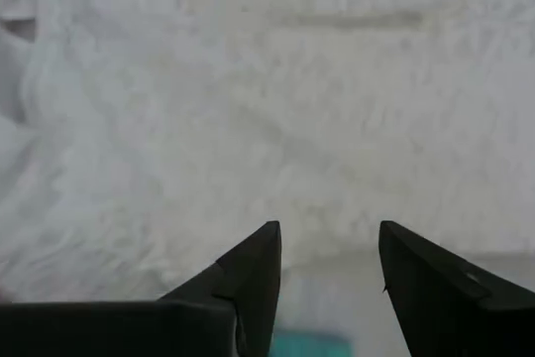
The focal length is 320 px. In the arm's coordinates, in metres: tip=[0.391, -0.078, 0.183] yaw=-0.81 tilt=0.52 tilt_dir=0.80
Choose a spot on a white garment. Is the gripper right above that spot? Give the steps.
White garment: at (324, 115)
Where the gripper would land: (316, 238)
Gap right in the picture ≈ 0.008 m
Gap up in the picture ≈ 0.110 m
Picture right, in the arm's axes = (cos(yaw), sin(yaw)) = (cos(-0.81), sin(-0.81)) = (0.689, -0.724)
Picture up, in the arm's axes = (-sin(yaw), cos(yaw)) = (0.724, 0.689)
Move = gap right × picture right + gap up × picture up = 0.008 × (0.689, -0.724) + 0.110 × (0.724, 0.689) = (0.085, 0.070) m
New position = tip + move = (0.391, -0.078) + (0.085, 0.070) = (0.476, -0.008) m
Length of the move = √(0.085² + 0.070²) = 0.110 m
Lined up (within 0.02 m)? 0.110 ≥ 0.02, so no
